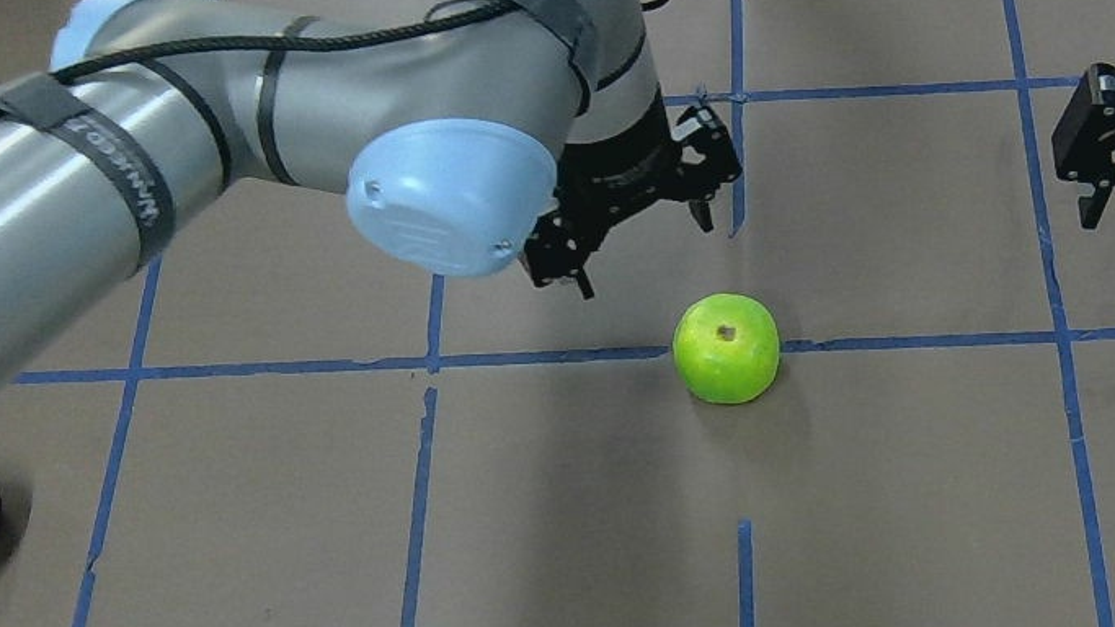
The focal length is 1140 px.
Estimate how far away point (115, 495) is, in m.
0.86
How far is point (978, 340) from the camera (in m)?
0.87
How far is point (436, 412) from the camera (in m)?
0.87
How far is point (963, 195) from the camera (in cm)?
93.1
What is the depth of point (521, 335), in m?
0.90
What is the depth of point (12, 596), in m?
0.83
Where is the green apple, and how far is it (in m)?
(727, 348), 0.812 m
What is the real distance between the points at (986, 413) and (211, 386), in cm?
60.3
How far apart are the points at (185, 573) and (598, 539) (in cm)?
30.3
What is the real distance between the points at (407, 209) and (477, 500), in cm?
42.5
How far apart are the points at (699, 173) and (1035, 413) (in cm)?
31.7
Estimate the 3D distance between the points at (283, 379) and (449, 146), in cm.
51.7
